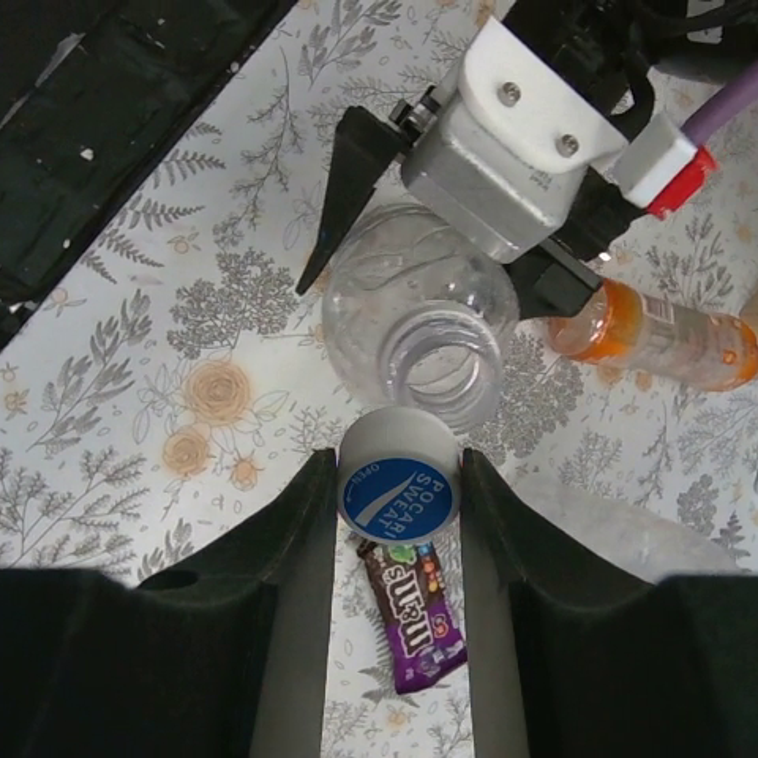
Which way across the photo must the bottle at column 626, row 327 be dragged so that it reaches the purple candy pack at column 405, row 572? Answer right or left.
left
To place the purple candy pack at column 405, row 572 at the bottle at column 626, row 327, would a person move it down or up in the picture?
up
